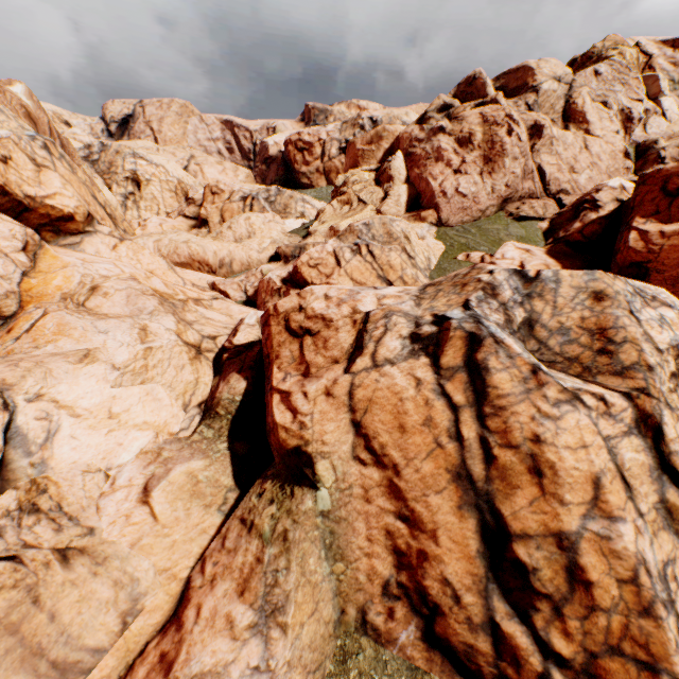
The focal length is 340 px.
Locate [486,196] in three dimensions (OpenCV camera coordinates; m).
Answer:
(7.76, -7.53, 17.92)

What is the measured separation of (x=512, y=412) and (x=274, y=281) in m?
11.5

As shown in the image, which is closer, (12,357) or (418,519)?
(418,519)

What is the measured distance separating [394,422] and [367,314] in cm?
290

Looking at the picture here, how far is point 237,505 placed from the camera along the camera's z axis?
8.67 meters

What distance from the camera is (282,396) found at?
28.0 ft

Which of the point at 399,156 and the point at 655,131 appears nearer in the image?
the point at 399,156

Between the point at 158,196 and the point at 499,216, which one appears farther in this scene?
the point at 158,196

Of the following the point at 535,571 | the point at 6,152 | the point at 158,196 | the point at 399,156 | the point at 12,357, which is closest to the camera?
the point at 535,571

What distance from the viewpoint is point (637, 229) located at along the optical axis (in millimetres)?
12742

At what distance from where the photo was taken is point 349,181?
21188 mm

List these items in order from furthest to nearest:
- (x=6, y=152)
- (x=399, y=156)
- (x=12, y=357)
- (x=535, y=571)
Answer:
(x=399, y=156)
(x=6, y=152)
(x=12, y=357)
(x=535, y=571)

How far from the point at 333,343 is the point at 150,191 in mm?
49819

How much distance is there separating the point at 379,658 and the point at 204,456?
6.02 m

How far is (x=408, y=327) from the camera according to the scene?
8.08 meters

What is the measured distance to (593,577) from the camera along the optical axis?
5.74m

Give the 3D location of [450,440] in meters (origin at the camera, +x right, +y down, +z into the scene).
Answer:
(2.23, 2.04, 6.84)

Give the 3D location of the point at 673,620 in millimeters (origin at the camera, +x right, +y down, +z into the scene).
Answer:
(5298, 4456, 5391)

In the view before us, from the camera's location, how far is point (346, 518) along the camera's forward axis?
7.22 metres

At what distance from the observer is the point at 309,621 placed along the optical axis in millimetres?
6516

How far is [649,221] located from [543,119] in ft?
33.5

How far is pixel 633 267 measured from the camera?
1223 cm

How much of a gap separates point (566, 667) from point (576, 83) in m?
27.9
